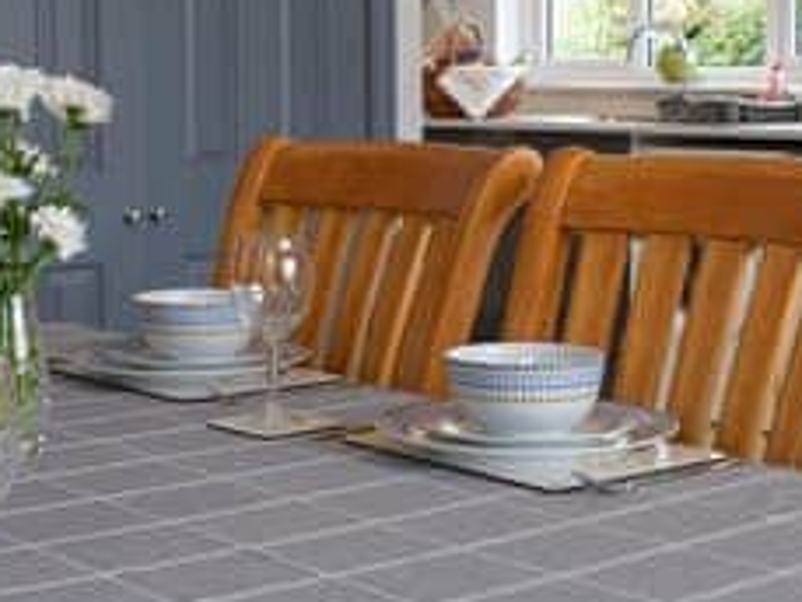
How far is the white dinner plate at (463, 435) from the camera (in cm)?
163.0
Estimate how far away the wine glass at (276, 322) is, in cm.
180.6
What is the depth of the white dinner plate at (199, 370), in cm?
204.1
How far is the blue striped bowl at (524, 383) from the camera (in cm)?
159.6
